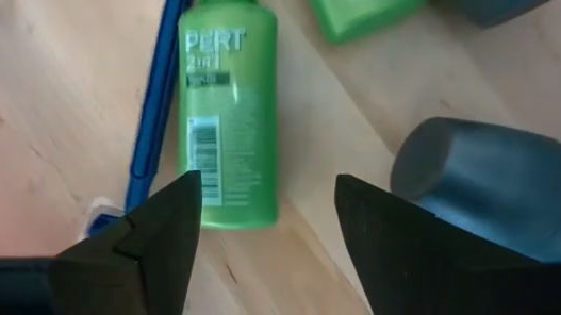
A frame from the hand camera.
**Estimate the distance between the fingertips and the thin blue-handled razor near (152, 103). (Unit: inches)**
2.4 in

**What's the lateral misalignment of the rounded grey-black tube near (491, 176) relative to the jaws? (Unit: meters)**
right by 0.060 m

